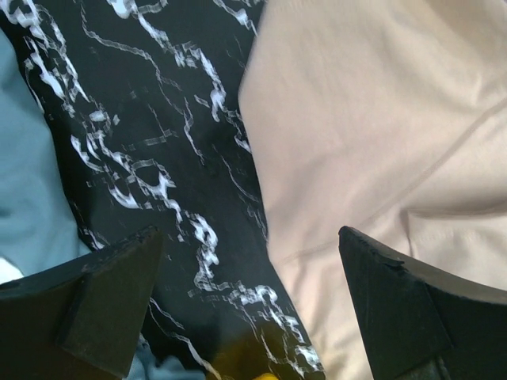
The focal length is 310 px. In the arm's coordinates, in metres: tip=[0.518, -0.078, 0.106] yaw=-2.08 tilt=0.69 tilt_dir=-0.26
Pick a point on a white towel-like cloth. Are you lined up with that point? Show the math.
White towel-like cloth: pixel (374, 100)
Going straight down, the gripper lands at: (274, 196)
Error right in the image ≈ 0.065 m
Error up in the image ≈ 0.070 m
Image right, in the arm's axes = (cos(yaw), sin(yaw)) = (cos(-2.08), sin(-2.08)) = (-0.487, -0.873)
Image up, in the arm's axes = (-sin(yaw), cos(yaw)) = (0.873, -0.487)
Move = error right × image right + error up × image up = 0.065 × (-0.487, -0.873) + 0.070 × (0.873, -0.487) = (0.029, -0.091) m
New position = tip + move = (0.518, -0.078) + (0.029, -0.091) = (0.547, -0.169) m
Length of the move = √(0.029² + (-0.091)²) = 0.096 m
Lined up (within 0.02 m)? 0.096 ≥ 0.02, so no
